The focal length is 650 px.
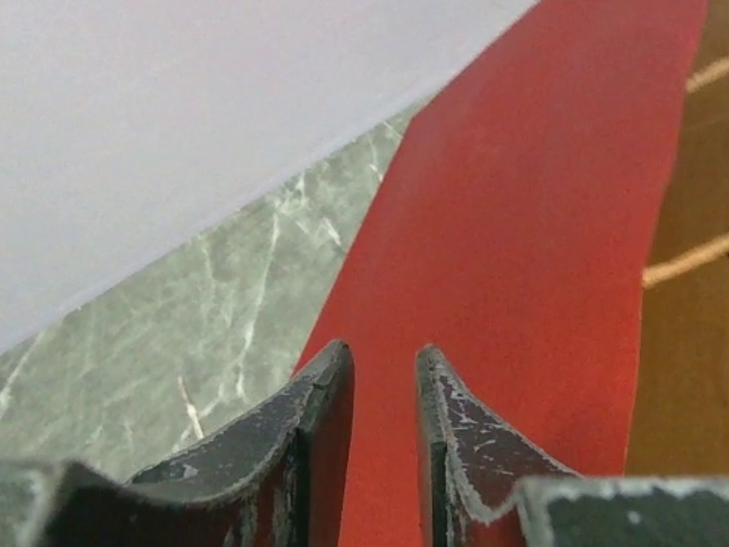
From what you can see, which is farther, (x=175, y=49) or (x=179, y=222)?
(x=179, y=222)

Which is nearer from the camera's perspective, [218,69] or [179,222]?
[218,69]

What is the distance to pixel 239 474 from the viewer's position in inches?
3.02

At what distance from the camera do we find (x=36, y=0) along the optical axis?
0.39 m

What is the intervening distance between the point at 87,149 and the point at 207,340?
16.9 centimetres

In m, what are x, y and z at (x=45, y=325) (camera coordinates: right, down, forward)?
(-0.279, 0.046, 0.582)

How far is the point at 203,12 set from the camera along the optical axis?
44.1 cm

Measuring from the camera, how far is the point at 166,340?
0.54 m

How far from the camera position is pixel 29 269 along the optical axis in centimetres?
54.1

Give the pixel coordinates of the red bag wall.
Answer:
[524,245]

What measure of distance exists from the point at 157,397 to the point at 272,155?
219 millimetres

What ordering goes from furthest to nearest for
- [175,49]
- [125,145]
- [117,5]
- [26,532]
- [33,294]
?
1. [33,294]
2. [125,145]
3. [175,49]
4. [117,5]
5. [26,532]

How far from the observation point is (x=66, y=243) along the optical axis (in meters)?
0.54

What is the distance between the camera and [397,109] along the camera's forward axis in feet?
1.89

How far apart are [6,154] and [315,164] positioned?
23.5 cm

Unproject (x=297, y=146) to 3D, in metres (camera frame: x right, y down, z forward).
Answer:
(-0.057, -0.109, 0.562)

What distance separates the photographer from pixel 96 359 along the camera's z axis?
0.55m

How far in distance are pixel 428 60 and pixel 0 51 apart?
1.043 feet
